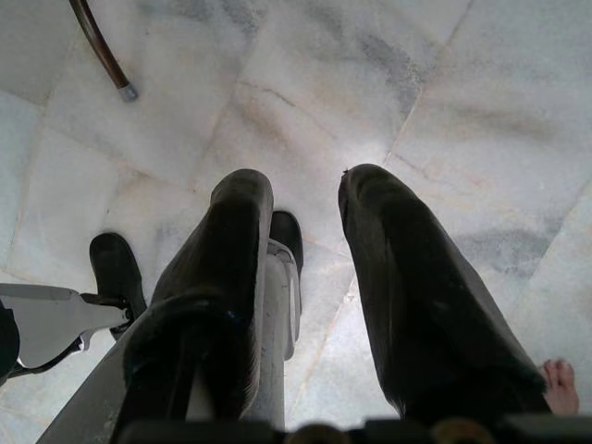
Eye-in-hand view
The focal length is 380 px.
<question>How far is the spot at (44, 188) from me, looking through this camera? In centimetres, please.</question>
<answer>About 62 centimetres.</answer>
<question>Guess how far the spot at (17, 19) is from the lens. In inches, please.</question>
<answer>About 24 inches.</answer>
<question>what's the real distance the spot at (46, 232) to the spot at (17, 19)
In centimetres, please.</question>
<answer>About 34 centimetres.</answer>
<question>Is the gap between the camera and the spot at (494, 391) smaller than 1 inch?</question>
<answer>Nope.</answer>
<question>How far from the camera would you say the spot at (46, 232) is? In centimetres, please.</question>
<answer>About 63 centimetres.</answer>
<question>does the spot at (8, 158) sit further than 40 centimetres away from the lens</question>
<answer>Yep.</answer>
